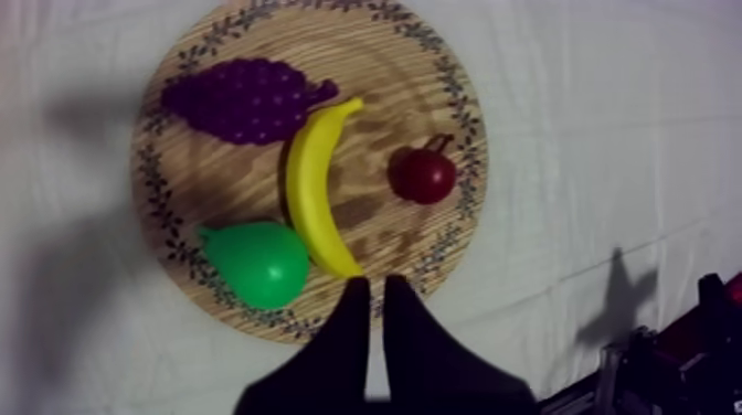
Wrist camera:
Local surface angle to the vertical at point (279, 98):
78 degrees
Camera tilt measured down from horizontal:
72 degrees
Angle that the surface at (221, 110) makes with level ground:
18 degrees
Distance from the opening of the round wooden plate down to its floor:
0.013 metres
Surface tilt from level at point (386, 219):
2 degrees
